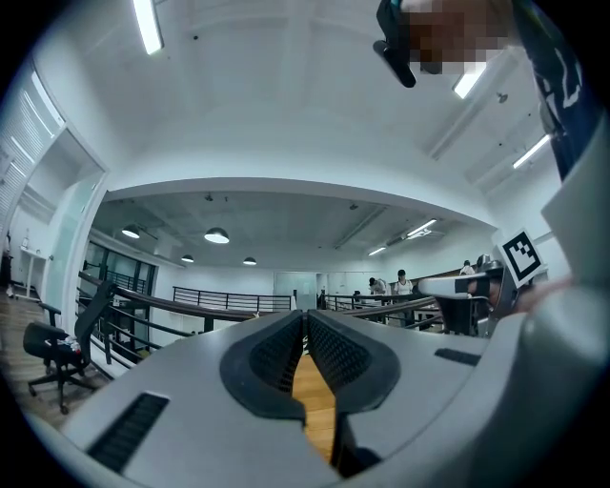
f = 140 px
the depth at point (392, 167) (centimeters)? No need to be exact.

~161 cm

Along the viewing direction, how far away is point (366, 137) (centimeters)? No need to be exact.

~176 cm

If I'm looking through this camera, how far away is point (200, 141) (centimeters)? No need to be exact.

~137 cm

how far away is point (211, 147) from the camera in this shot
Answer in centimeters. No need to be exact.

~134 cm

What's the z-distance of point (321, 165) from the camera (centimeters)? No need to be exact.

~140 cm

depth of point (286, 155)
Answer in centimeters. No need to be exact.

~139 cm

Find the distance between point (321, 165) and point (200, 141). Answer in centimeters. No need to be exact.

~155 cm

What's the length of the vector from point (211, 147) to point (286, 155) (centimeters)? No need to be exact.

~92 cm

